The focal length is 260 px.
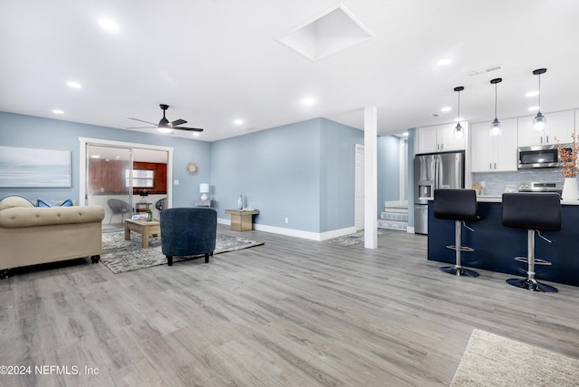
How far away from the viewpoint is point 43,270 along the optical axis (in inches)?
141

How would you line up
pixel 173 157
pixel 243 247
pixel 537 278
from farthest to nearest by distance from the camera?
pixel 173 157 > pixel 243 247 > pixel 537 278

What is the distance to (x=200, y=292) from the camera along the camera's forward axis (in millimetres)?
2844

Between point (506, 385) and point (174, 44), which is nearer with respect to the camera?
point (506, 385)

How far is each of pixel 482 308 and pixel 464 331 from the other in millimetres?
609

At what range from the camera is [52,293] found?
2.80m

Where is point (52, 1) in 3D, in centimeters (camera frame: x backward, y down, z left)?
(-219, -160, 197)

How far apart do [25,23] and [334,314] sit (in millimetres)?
3950

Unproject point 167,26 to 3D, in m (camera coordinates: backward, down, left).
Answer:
(-2.53, -1.60, 1.18)

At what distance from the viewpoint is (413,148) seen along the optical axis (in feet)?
22.2

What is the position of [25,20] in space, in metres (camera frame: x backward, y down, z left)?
(-2.44, -1.60, 2.45)

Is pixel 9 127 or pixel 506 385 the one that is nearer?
pixel 506 385

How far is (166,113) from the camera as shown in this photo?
18.3ft

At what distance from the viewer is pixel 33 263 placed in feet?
11.1

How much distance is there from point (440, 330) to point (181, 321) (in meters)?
2.11

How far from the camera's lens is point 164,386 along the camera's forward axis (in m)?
1.49

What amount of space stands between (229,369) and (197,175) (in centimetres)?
756

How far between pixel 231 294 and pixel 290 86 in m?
3.04

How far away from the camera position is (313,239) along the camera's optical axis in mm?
5809

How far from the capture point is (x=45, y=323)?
2.19m

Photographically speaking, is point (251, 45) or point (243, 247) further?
point (243, 247)

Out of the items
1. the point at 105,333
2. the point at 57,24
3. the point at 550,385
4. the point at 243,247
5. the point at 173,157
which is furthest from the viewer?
the point at 173,157

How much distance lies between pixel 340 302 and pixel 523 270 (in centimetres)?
255
